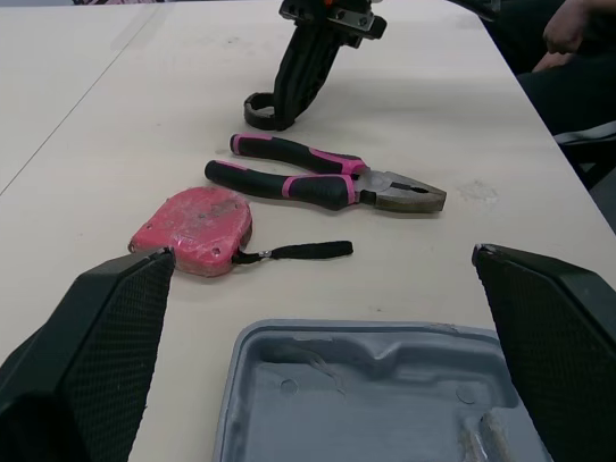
Is the spot at (607, 349) less than 0.1 meters out from the lens?
[a] Yes
[b] No
Answer: [a]
Which object lies further away from the lens, the spot at (324, 397) or the spot at (593, 223)?
[a] the spot at (324, 397)
[b] the spot at (593, 223)
Answer: [b]
checking depth order, the spot at (404, 302) or the spot at (569, 19) nearer the camera?
[a] the spot at (569, 19)
[b] the spot at (404, 302)
Answer: [b]
How far away from the viewer does the spot at (294, 149) sit?
[a] 0.32 meters
[b] 0.23 meters
Answer: [a]
How far is the spot at (404, 302) located from the spot at (593, 223)?
[a] 0.25 meters
[b] 0.14 meters
Answer: [b]
